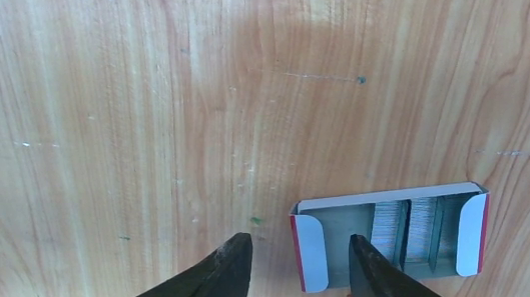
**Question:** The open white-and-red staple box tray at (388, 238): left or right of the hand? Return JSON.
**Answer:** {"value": "right"}

